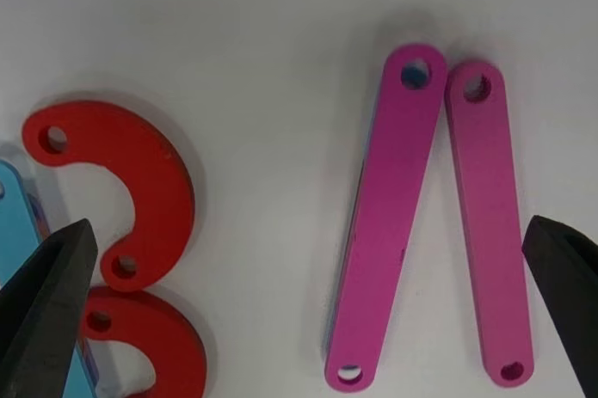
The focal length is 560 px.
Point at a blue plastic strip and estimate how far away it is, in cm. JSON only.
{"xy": [4, 213], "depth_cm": 18.9}
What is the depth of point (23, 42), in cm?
17.9
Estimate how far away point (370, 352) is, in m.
0.212
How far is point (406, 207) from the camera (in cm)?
18.8
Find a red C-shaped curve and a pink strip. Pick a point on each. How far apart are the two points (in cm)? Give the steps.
Red C-shaped curve: pixel (111, 140), depth ≈ 18.3 cm
Pink strip: pixel (405, 117), depth ≈ 17.6 cm
Gap in the image plane ≈ 9.6 cm
Depth gap = 18.3 - 17.6 = 0.7 cm
Straight-line distance = sqrt(gap in the image plane^2 + depth gap^2) = sqrt(9.6^2 + 0.7^2) = 9.6 cm
